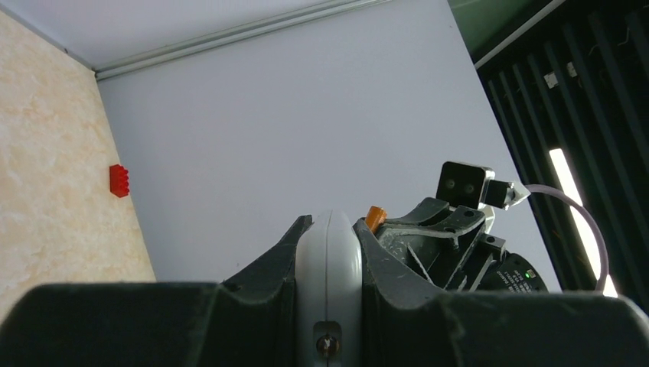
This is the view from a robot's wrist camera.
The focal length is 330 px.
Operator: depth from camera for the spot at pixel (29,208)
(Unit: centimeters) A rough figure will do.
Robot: Maybe 45 centimeters.
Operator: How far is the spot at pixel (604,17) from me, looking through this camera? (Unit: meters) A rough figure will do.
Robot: The depth is 1.84 meters.
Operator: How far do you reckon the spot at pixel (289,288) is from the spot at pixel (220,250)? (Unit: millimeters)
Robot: I get 778 millimeters.
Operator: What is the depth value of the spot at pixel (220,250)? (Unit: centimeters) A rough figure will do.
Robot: I'd estimate 80 centimeters.
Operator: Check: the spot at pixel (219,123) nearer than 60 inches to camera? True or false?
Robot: True
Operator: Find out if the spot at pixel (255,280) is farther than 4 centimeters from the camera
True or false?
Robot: True
